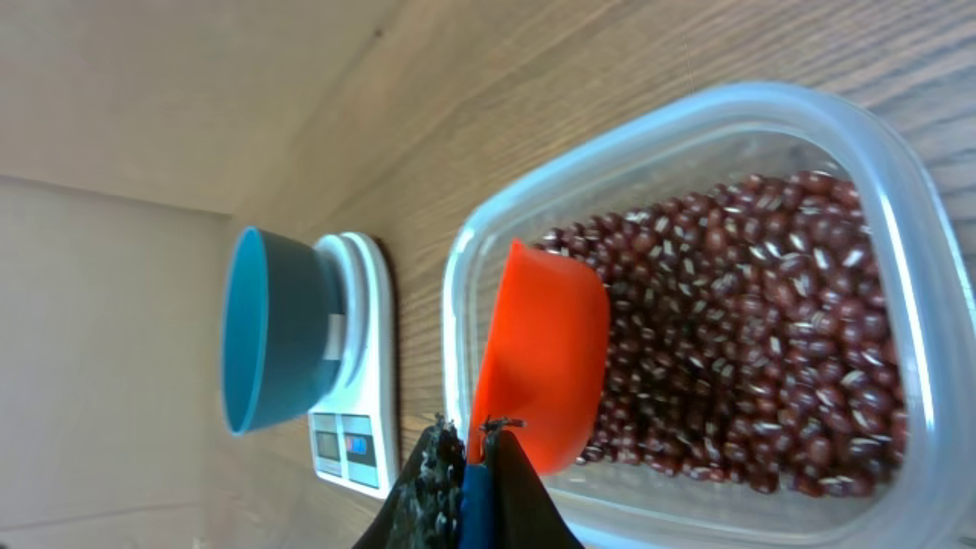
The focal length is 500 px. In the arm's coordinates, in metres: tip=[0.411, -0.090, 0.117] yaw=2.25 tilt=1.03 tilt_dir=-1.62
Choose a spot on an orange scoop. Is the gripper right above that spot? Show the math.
Orange scoop: pixel (540, 380)
Going straight down, the gripper lands at: (723, 419)
Offset right in the image ≈ -0.009 m
Offset up in the image ≈ 0.013 m
Image right, in the arm's axes = (cos(yaw), sin(yaw)) = (cos(2.25), sin(2.25)) = (-0.628, 0.778)
Image up, in the arm's axes = (-sin(yaw), cos(yaw)) = (-0.778, -0.628)
Move = offset right × image right + offset up × image up = -0.009 × (-0.628, 0.778) + 0.013 × (-0.778, -0.628) = (-0.004, -0.015) m
New position = tip + move = (0.411, -0.090) + (-0.004, -0.015) = (0.407, -0.105) m
Length of the move = √((-0.004)² + (-0.015)²) = 0.016 m
Lined up (within 0.02 m)? 0.016 < 0.02, so yes
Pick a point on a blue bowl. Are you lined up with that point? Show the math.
Blue bowl: pixel (282, 302)
Going straight down, the gripper lands at: (723, 419)
Offset right in the image ≈ -0.278 m
Offset up in the image ≈ 0.056 m
Image right, in the arm's axes = (cos(yaw), sin(yaw)) = (cos(2.25), sin(2.25)) = (-0.628, 0.778)
Image up, in the arm's axes = (-sin(yaw), cos(yaw)) = (-0.778, -0.628)
Move = offset right × image right + offset up × image up = -0.278 × (-0.628, 0.778) + 0.056 × (-0.778, -0.628) = (0.131, -0.251) m
New position = tip + move = (0.411, -0.090) + (0.131, -0.251) = (0.542, -0.341) m
Length of the move = √(0.131² + (-0.251)²) = 0.283 m
Lined up (within 0.02 m)? 0.283 ≥ 0.02, so no
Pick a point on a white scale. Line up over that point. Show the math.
White scale: pixel (354, 414)
Going straight down, the gripper lands at: (723, 419)
Offset right in the image ≈ -0.314 m
Offset up in the image ≈ -0.026 m
Image right, in the arm's axes = (cos(yaw), sin(yaw)) = (cos(2.25), sin(2.25)) = (-0.628, 0.778)
Image up, in the arm's axes = (-sin(yaw), cos(yaw)) = (-0.778, -0.628)
Move = offset right × image right + offset up × image up = -0.314 × (-0.628, 0.778) + (-0.026) × (-0.778, -0.628) = (0.217, -0.228) m
New position = tip + move = (0.411, -0.090) + (0.217, -0.228) = (0.628, -0.318) m
Length of the move = √(0.217² + (-0.228)²) = 0.315 m
Lined up before moving (within 0.02 m)? 0.315 ≥ 0.02, so no
